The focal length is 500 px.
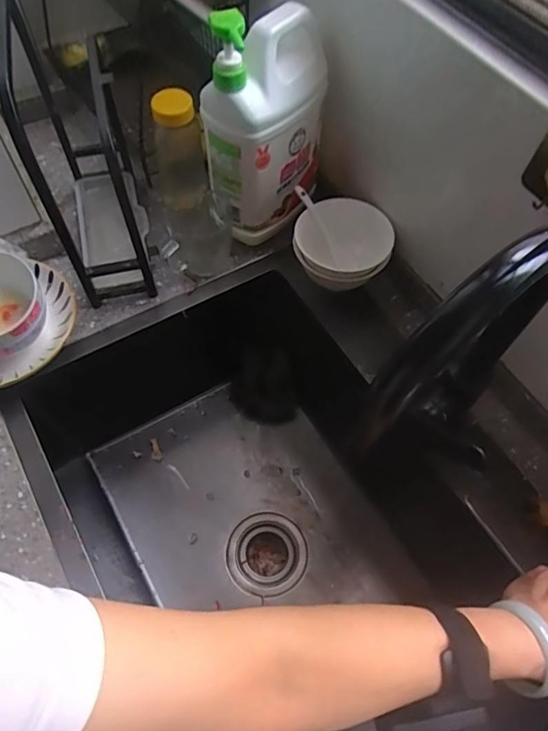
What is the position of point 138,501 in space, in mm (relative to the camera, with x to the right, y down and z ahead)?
(-197, 198, 713)

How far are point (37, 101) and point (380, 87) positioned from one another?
1.684 feet

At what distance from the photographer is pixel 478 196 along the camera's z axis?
0.49 m

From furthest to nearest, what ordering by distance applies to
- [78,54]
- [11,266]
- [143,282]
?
[78,54], [143,282], [11,266]

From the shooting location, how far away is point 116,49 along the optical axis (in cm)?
80.2

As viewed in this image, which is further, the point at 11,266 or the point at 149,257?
the point at 149,257

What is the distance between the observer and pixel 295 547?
70.8cm

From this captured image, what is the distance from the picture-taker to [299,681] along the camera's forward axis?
262 millimetres

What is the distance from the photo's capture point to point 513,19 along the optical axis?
410 millimetres

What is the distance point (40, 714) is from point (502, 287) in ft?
0.87

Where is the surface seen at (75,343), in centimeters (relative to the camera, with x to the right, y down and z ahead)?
(-23.7, -2.6, 59.4)

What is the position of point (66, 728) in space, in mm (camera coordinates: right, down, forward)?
(-76, 134, 177)

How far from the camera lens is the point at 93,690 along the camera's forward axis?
0.19 m

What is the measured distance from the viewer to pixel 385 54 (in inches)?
22.74

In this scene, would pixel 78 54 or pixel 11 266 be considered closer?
pixel 11 266

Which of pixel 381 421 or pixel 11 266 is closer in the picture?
pixel 381 421

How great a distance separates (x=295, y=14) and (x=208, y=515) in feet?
2.00

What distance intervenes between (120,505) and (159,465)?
0.08 m

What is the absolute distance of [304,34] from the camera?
0.52 m

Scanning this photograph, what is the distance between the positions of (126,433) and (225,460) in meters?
0.16

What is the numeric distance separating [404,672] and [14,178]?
608 mm

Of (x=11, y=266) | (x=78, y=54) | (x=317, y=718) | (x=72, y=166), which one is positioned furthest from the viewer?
(x=78, y=54)

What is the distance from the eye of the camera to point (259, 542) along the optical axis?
27.91 inches
